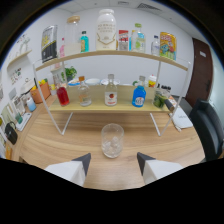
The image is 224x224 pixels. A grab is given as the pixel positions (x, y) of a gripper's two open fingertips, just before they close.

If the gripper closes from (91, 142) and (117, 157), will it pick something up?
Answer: No

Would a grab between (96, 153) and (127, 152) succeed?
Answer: No

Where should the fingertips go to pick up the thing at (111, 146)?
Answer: [[98, 137], [126, 138]]

